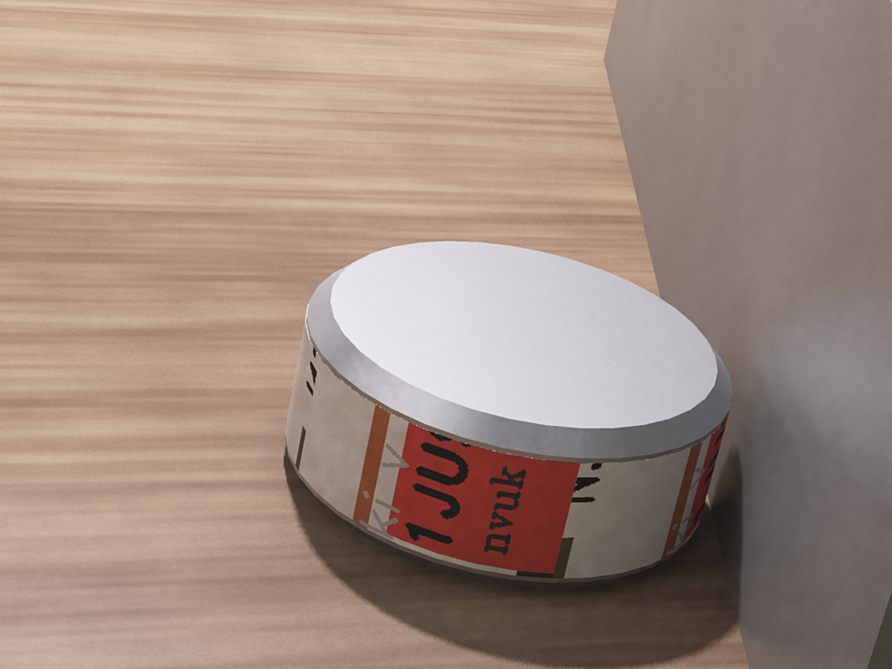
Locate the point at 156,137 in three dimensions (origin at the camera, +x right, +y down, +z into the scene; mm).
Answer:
(-73, -50, 623)

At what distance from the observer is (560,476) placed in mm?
449

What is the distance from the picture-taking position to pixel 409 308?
0.48 meters

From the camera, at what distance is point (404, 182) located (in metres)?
0.63

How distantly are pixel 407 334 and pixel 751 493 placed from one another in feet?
0.24

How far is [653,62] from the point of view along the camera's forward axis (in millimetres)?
653

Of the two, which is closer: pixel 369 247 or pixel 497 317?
pixel 497 317

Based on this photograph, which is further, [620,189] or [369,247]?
[620,189]

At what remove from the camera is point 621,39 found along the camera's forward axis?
2.332 ft

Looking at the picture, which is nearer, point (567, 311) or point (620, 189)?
point (567, 311)

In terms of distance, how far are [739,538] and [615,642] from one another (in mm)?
39

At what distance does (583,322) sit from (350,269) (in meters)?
0.05

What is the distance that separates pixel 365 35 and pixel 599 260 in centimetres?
14.6

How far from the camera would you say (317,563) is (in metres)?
0.46

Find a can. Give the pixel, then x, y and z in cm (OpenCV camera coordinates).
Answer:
[506, 414], at (1.1, 1.5, 44.9)

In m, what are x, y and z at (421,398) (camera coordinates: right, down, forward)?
(-0.004, 0.012, 0.451)

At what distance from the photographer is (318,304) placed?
0.48m

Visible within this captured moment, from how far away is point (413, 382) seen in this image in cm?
45.3
